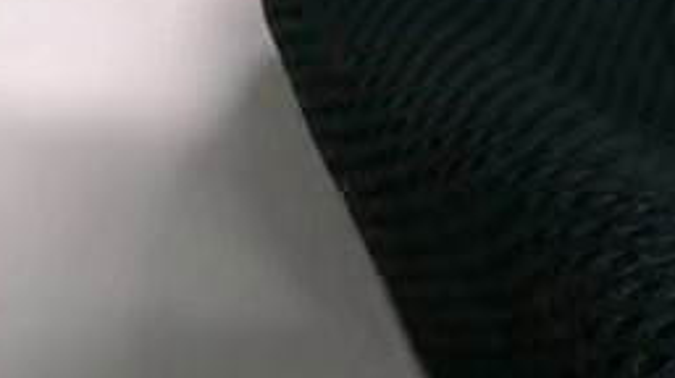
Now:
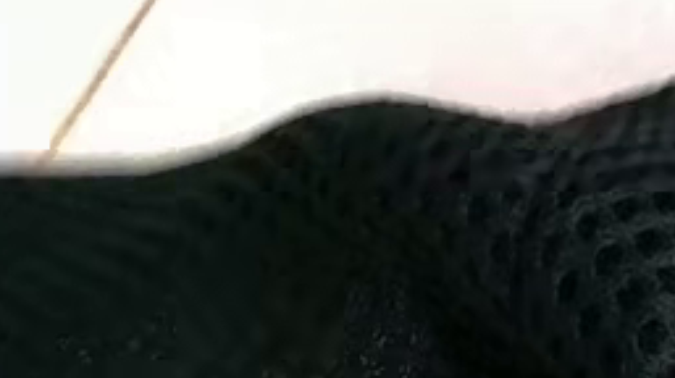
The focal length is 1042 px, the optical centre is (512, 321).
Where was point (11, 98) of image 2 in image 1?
out of view
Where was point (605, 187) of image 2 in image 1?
on the gripper
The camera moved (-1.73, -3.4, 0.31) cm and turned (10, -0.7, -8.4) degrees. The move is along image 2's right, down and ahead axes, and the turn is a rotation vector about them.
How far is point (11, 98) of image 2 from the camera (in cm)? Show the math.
Same point in image 1: out of view, so can't triangulate
Estimated depth ≈ 22.6 cm
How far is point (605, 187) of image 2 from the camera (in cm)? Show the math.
Same point in image 1: it moves with the camera, so can't triangulate
Estimated depth ≈ 9.5 cm
